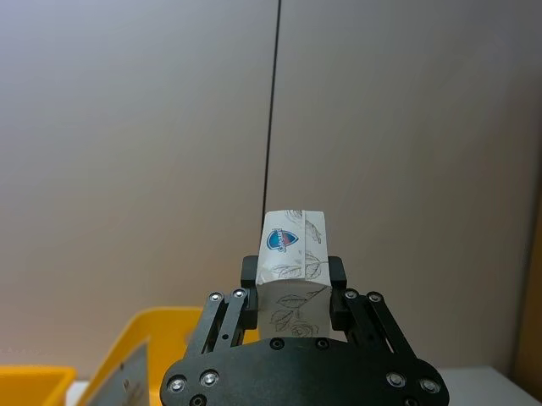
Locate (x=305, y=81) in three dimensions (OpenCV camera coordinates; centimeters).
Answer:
(4.6, -17.1, 46.8)

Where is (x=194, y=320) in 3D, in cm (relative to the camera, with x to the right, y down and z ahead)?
(-10.5, 15.9, 44.6)

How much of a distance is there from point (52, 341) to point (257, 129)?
40.6 cm

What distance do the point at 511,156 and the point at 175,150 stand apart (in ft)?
1.705

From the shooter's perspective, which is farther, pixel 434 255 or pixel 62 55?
pixel 434 255

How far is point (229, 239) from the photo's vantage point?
1.557ft

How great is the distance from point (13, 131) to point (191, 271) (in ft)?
0.945

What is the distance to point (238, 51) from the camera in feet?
1.475

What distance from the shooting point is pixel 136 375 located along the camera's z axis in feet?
0.761

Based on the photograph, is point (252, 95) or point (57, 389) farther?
point (252, 95)

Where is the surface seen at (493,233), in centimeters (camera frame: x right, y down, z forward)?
(36.0, 4.9, 53.8)

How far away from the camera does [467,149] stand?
51.6cm

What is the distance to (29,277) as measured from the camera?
43.5 cm

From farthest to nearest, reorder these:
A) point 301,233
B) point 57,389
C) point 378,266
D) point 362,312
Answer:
point 378,266 > point 57,389 > point 301,233 > point 362,312

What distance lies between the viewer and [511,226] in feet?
1.778

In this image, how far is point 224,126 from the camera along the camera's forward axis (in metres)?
0.457

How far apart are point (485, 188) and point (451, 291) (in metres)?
0.175

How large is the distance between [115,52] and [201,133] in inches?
5.77

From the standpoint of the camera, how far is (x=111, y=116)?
431 mm

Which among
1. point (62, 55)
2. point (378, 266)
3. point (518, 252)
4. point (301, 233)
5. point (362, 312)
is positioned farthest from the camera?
point (518, 252)

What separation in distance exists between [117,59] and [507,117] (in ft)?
1.908

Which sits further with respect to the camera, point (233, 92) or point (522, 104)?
point (522, 104)

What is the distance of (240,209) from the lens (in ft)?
1.551
